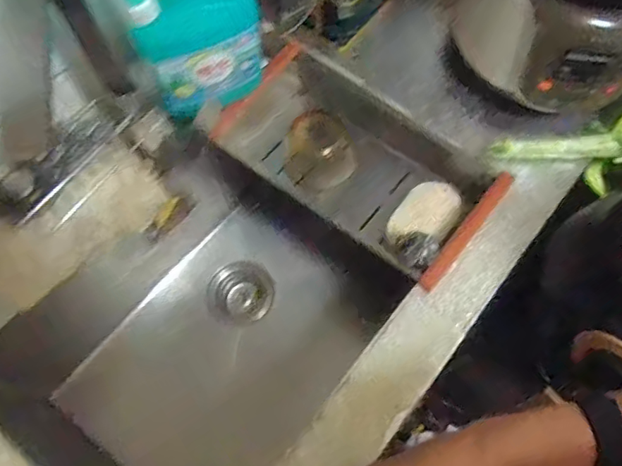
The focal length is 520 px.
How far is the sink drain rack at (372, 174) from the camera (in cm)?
75.2
